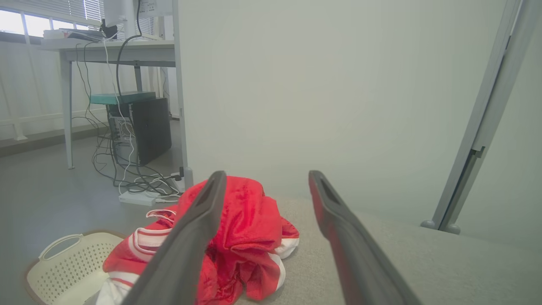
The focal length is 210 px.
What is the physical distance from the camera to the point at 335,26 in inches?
22.78

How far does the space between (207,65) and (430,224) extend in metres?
0.920

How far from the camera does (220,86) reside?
0.740m

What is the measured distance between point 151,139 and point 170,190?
61.2 cm

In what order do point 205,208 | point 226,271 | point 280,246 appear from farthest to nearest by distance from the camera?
point 280,246 > point 226,271 > point 205,208

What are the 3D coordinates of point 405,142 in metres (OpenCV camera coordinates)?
(0.400, -0.059, 0.613)

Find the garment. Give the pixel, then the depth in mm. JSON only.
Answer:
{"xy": [249, 220], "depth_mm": 241}

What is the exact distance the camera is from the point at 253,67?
2.245 feet

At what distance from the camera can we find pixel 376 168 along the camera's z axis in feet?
2.173

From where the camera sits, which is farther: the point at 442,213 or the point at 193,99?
the point at 193,99

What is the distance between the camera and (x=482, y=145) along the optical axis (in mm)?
556

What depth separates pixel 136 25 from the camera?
0.866m

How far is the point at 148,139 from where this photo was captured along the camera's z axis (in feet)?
4.923

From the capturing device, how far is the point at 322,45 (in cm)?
60.5

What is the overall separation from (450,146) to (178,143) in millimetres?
2017

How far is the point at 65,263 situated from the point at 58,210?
576mm

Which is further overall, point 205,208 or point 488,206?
point 488,206

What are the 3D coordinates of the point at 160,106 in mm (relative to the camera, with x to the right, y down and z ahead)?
(-876, -435, 1614)
